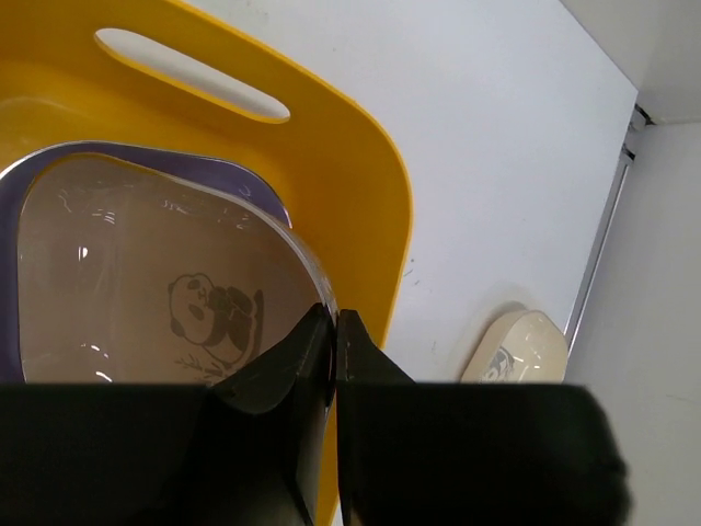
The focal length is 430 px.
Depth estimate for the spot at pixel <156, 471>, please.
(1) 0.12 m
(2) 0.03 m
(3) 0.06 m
(2)
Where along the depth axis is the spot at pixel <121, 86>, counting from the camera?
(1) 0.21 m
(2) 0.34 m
(1)
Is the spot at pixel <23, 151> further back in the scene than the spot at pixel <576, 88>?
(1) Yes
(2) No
(2)
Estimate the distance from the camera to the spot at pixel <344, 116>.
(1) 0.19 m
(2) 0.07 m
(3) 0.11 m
(1)
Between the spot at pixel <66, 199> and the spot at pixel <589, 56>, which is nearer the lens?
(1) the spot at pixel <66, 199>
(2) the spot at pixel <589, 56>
(1)
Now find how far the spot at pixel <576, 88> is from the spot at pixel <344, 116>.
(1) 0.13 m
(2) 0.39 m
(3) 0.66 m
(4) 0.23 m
(2)
